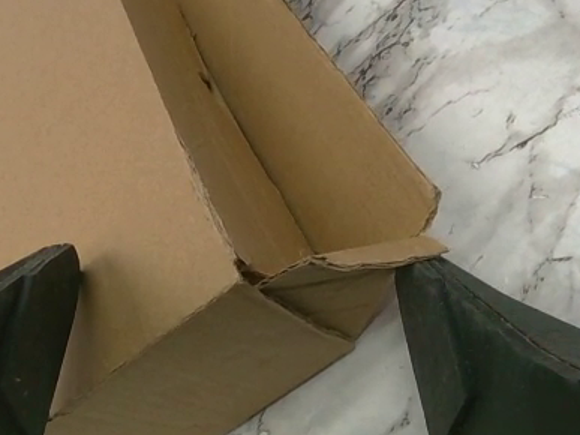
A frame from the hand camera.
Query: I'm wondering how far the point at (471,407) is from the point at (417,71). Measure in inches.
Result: Approximately 5.5 in.
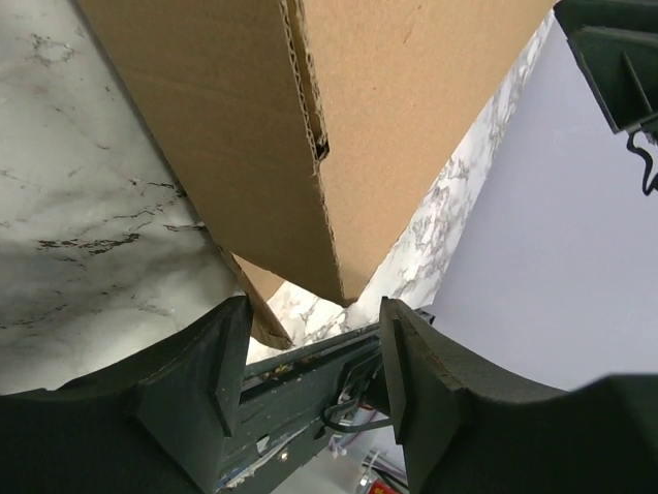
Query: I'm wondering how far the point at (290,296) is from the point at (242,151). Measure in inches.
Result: Approximately 6.3 in.
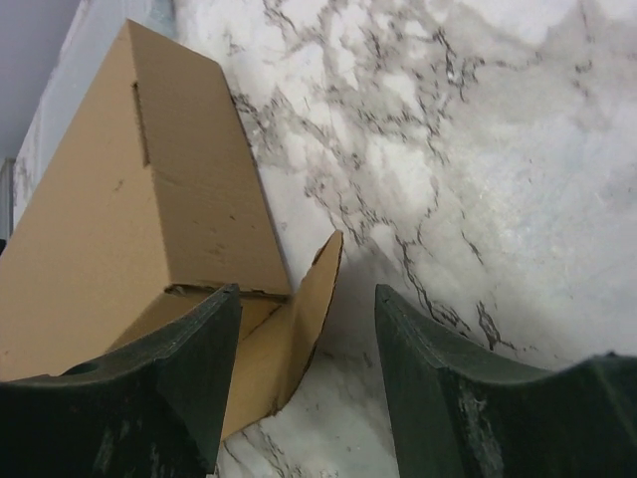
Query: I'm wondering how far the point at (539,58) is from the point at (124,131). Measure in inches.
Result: Approximately 7.2 in.
